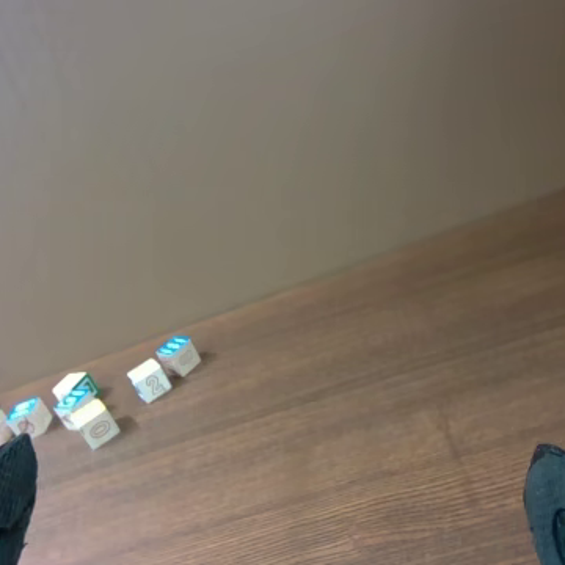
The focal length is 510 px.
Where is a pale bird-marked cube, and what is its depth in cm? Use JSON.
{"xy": [91, 418], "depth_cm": 47.5}
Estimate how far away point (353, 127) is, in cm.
57.5
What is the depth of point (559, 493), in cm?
8.4
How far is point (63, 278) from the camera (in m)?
0.623
